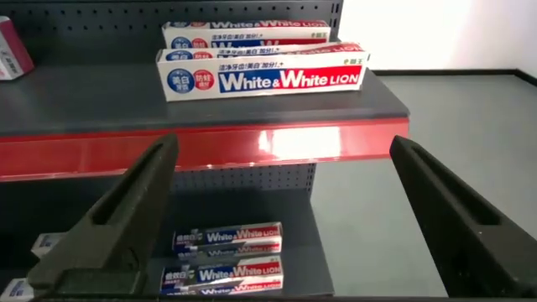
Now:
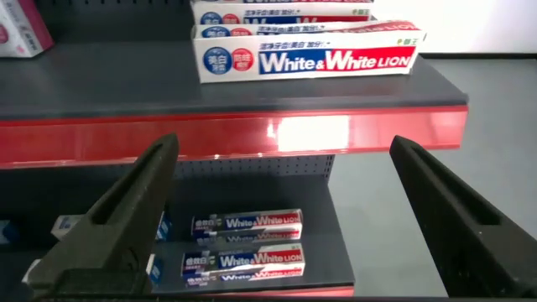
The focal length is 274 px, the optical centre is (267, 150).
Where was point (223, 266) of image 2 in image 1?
[202, 280]
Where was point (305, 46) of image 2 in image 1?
[260, 67]
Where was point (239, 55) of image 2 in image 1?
[200, 76]
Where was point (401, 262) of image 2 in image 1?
[390, 276]
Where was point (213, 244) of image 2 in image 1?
[194, 259]
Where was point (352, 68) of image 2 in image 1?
[306, 85]
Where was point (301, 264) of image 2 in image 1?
[280, 277]
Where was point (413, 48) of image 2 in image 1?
[359, 67]
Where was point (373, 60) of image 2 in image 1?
[325, 78]
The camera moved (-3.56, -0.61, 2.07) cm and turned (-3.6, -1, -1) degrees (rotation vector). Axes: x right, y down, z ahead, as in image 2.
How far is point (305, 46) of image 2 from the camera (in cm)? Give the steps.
In image 1: (260, 67)
Lens distortion: small
Without the rotation = (260, 67) rotated by (3.6, 1, 1) degrees = (266, 48)
Disparity in x = 266 - 305 = -39 px
Pixels from centre = 266 - 267 = -1 px
Depth = (focal length × move right - pixels from centre × move ahead) / disparity = (274 × (-3.56) - (-1) × 2.07) / (-39) = (-975.44 - (-2.07)) / (-39) = -973.37 / (-39) = 25.0 cm
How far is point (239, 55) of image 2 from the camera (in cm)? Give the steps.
In image 1: (200, 76)
Lens distortion: small
Without the rotation = (200, 76) rotated by (3.6, 1, 1) degrees = (205, 56)
Disparity in x = 205 - 239 = -34 px
Pixels from centre = 205 - 267 = -62 px
Depth = (focal length × move right - pixels from centre × move ahead) / disparity = (274 × (-3.56) - (-62) × 2.07) / (-34) = (-975.44 - (-128.34)) / (-34) = -847.1 / (-34) = 24.9 cm
